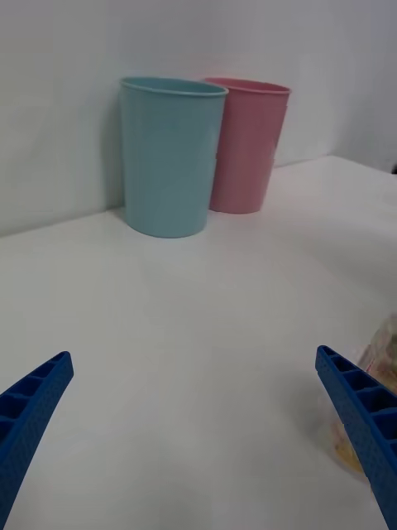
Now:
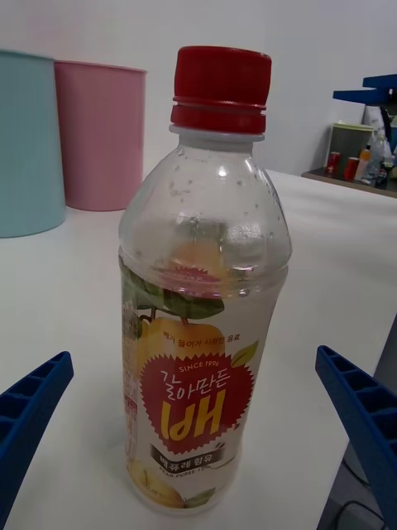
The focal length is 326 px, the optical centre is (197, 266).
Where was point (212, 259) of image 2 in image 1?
out of view
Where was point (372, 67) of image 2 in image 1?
out of view
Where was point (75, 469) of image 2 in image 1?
[293, 432]
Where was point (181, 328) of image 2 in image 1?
out of view
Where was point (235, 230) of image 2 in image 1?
out of view
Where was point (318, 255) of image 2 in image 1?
out of view
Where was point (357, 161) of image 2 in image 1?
out of view
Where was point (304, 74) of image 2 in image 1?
out of view
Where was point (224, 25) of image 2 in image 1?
[349, 14]
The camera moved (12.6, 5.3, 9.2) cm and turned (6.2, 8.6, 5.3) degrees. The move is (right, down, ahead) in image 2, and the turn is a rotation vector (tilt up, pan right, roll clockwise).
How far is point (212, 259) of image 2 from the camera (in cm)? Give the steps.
In image 1: out of view, so can't triangulate
Depth by eye ≈ 10.3 cm
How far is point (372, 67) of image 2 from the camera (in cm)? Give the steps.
In image 1: out of view, so can't triangulate
Depth by eye ≈ 176.0 cm
